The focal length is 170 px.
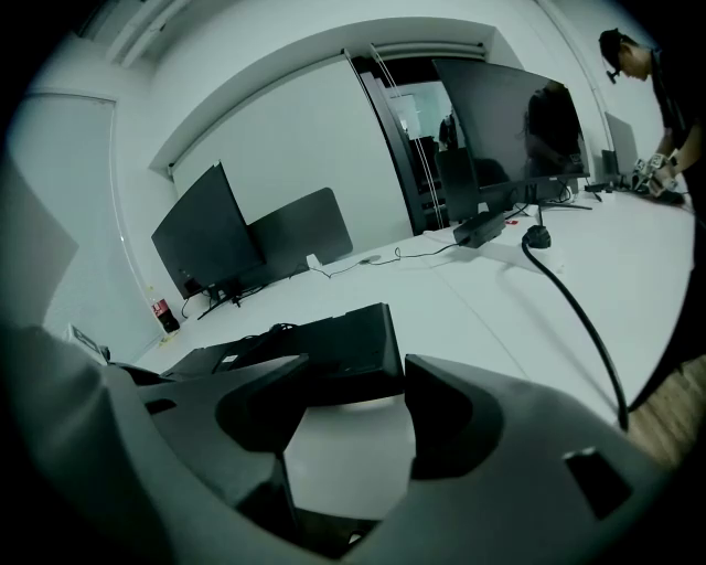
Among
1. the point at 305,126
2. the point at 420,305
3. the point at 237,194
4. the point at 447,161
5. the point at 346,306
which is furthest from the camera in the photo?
the point at 237,194

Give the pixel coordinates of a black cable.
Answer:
(583,316)

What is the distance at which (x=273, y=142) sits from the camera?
612 mm

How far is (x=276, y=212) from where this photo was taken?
1.778 feet

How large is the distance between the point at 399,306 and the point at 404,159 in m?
0.78

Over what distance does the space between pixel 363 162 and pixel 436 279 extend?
64.4cm

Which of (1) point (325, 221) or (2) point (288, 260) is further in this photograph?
(2) point (288, 260)

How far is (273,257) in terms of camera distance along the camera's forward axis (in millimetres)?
613

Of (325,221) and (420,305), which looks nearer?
(420,305)

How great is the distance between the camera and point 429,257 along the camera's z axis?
0.35m

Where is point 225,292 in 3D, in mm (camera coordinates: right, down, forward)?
(-627, 74, 683)

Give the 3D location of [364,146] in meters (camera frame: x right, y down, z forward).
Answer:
(0.037, -0.573, 0.618)

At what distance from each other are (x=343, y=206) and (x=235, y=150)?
65.9 cm

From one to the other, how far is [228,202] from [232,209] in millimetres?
24

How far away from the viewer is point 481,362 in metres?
0.11

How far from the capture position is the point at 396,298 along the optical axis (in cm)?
25.1

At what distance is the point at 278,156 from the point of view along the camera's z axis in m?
0.64

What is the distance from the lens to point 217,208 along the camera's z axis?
16.60 inches
